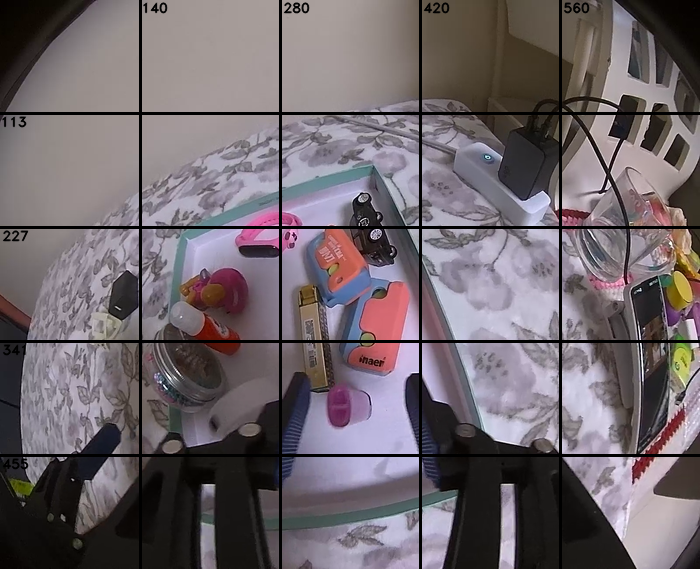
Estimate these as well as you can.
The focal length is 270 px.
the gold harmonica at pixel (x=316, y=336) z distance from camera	19.2 centimeters
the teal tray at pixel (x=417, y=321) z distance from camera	20.8 centimeters
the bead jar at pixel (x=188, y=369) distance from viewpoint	16.5 centimeters
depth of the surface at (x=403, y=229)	22.1 centimeters
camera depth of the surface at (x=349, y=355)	18.5 centimeters
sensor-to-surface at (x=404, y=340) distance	20.4 centimeters
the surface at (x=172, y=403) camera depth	14.8 centimeters
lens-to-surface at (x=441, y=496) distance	13.5 centimeters
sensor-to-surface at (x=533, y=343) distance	18.8 centimeters
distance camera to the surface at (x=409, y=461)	16.8 centimeters
